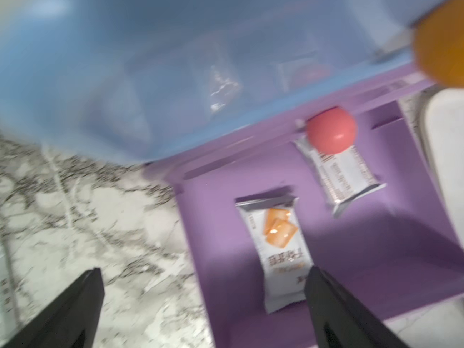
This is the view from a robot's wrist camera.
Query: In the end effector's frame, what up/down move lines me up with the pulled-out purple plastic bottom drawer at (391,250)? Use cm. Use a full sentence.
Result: The up/down move of the end effector in its own frame that lines it up with the pulled-out purple plastic bottom drawer at (391,250) is 8.9 centimeters down.
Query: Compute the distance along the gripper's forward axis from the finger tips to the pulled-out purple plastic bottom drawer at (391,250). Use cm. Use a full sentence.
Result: Along the tool axis, the pulled-out purple plastic bottom drawer at (391,250) sits beyond the tool tip by 9.0 centimeters.
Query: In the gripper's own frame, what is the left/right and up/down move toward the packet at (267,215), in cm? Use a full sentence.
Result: Aligning the claw with the packet at (267,215) in the gripper frame takes 6.0 centimeters to the right and 5.9 centimeters down.
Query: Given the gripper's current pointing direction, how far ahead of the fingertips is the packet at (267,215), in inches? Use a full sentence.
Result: The fingertips would draw even with the packet at (267,215) after a forward move of 3.9 inches.
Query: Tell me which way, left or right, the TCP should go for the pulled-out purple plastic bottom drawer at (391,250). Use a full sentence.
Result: To bring the tool in line with the pulled-out purple plastic bottom drawer at (391,250), nudge it right.
